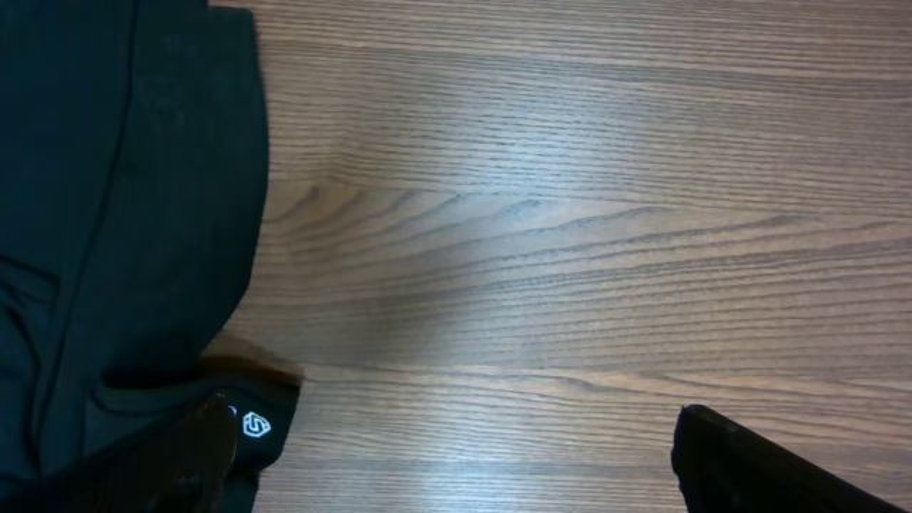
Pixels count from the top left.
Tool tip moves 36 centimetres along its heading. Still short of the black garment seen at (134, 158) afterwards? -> No.
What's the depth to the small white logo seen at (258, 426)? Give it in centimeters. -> 31.0
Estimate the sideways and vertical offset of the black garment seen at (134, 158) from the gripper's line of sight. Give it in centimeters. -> left: 20.1 / up: 0.2
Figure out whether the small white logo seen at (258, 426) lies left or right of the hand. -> left
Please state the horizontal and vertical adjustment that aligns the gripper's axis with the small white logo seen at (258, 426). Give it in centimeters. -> left: 13.4 / down: 16.7
